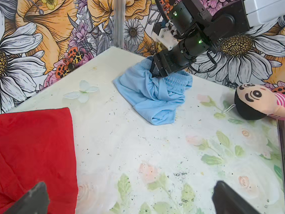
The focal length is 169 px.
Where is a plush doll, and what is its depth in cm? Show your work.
Location: (261, 105)
Edge pixels: (266, 87), (266, 116)
Size in the image = 116 - 87 = 29 px
Actual size ≈ 8.1 cm
Depth = focal length * actual size / size in the image = 169 * 8.1 / 29 = 47.2 cm
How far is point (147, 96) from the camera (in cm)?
53.3
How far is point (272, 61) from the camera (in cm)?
60.0
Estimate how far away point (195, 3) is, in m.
0.380
